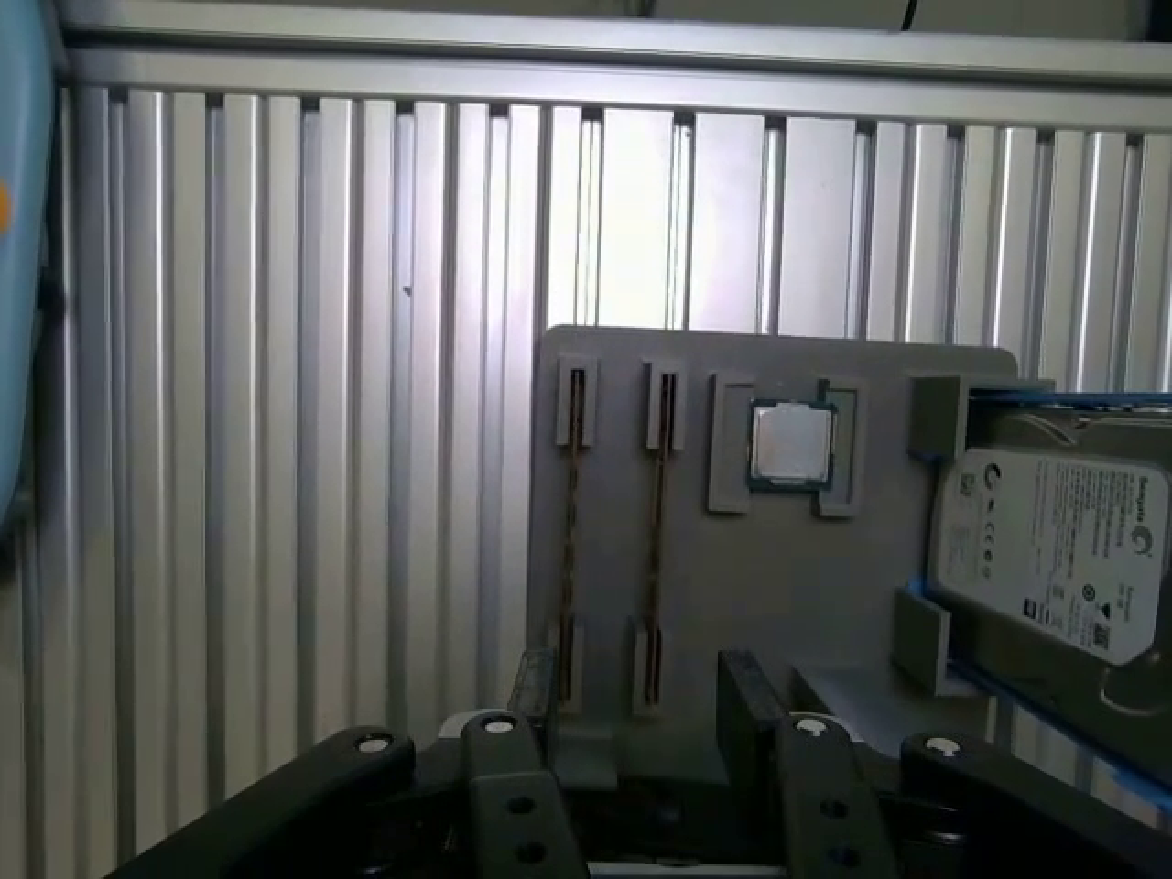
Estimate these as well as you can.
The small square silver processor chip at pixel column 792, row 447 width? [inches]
1.3 inches
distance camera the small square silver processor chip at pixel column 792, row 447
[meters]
0.298 meters
